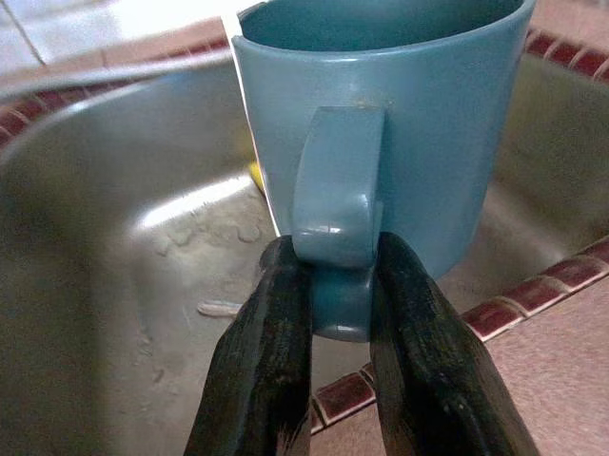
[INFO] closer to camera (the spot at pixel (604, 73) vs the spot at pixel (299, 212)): The spot at pixel (299, 212).
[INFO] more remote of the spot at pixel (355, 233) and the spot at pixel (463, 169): The spot at pixel (463, 169).
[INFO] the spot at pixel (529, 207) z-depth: 13.7 inches.
